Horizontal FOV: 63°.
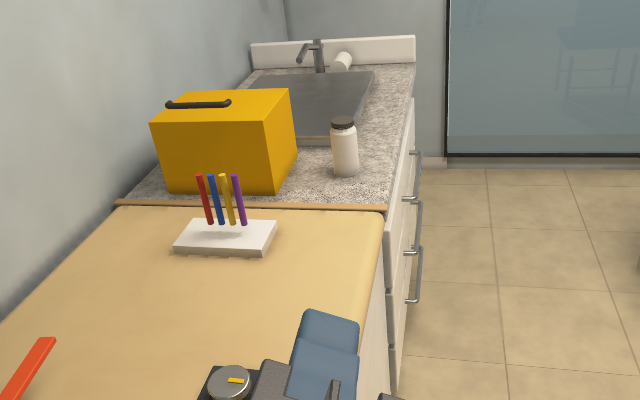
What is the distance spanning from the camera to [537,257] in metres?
2.431

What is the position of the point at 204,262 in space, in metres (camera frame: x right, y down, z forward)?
(-0.261, 0.141, 1.176)

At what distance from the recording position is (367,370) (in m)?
1.250

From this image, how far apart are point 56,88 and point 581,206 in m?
2.530

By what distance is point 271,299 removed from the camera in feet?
3.420

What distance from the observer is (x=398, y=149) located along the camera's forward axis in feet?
5.237

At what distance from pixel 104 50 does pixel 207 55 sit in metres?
0.647

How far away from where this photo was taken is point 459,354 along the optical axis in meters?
1.988

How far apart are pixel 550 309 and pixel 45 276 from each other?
1856 mm

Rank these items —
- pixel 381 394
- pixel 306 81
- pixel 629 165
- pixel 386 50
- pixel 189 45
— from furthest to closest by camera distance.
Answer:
pixel 629 165 > pixel 386 50 > pixel 306 81 > pixel 189 45 > pixel 381 394

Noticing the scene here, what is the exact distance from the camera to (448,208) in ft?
9.421

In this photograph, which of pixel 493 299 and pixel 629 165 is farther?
pixel 629 165

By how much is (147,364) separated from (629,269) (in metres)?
2.160

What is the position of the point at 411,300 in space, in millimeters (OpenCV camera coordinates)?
(355, 390, 2017)

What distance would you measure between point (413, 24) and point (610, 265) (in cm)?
157.7

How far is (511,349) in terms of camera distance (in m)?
1.982

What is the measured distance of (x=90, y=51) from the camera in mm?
1381

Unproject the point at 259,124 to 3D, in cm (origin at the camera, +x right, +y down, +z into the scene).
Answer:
(-15.1, -18.8, 129.7)

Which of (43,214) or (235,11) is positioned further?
(235,11)

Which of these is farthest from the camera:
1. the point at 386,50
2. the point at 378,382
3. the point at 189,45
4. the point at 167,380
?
the point at 386,50

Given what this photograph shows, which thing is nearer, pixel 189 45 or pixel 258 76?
pixel 189 45

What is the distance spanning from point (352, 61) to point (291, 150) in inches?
38.21

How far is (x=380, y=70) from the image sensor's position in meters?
2.256
